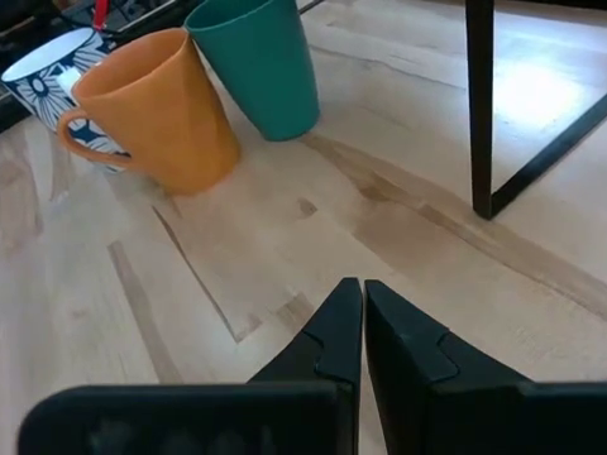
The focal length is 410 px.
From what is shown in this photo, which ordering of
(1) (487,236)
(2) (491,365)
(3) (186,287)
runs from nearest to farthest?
1. (2) (491,365)
2. (1) (487,236)
3. (3) (186,287)

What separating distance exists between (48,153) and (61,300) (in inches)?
10.33

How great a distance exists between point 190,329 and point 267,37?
18.9 centimetres

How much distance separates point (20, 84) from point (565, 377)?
1.313 ft

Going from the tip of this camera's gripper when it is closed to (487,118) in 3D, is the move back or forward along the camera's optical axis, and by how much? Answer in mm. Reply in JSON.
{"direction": "forward", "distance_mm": 59}

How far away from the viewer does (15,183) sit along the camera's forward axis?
0.47m

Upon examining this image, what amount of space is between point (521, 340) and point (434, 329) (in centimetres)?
12.2

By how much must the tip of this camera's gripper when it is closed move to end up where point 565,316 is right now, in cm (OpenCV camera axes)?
(9.6, 2.0, 6.2)

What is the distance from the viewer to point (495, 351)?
17.2 cm

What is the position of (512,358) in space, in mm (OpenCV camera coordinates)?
(89, 55, 168)

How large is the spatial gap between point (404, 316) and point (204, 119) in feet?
0.83

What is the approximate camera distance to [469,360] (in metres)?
0.06

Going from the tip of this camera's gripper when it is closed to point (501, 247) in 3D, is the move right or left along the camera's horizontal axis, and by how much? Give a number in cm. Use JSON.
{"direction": "right", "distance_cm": 8.3}

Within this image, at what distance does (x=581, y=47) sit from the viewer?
0.28m

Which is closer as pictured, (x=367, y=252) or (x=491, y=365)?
(x=491, y=365)

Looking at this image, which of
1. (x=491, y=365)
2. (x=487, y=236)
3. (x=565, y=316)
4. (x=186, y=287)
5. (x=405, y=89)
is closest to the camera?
(x=491, y=365)

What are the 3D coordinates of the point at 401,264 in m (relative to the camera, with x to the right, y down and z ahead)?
(0.053, 0.020, 0.219)

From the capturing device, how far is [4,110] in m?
0.61

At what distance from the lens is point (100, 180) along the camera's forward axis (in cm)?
40.5

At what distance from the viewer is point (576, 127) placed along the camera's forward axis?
0.24 meters

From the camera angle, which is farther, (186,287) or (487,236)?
(186,287)

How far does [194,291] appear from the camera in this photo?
26.2cm

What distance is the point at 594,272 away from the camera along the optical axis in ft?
0.58

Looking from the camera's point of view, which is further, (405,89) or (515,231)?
(405,89)

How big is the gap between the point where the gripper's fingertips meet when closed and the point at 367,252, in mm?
126

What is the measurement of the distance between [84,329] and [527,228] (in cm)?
27.5

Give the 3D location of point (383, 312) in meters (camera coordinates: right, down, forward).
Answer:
(0.017, 0.018, 0.085)
